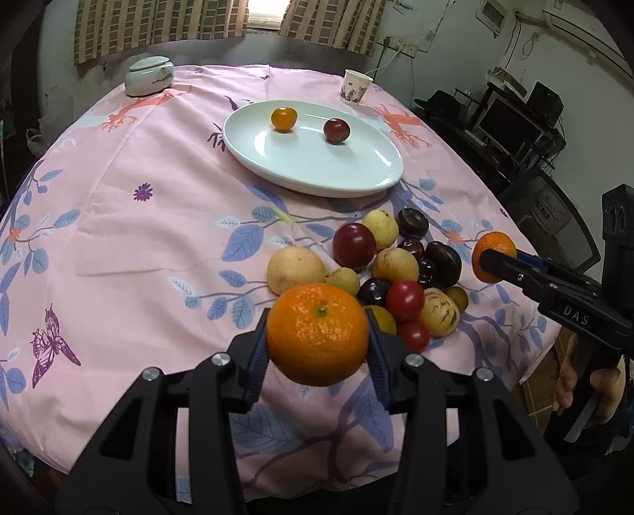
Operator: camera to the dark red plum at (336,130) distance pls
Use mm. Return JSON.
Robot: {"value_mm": 336}
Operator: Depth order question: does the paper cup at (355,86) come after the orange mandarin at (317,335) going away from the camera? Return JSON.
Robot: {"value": true}
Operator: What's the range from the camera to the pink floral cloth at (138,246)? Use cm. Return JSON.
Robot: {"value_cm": 17.9}
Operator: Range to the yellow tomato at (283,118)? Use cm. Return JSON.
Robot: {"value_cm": 32.2}
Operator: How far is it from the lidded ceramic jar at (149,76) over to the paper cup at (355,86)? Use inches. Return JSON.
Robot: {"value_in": 19.8}
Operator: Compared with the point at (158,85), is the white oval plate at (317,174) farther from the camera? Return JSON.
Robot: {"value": false}
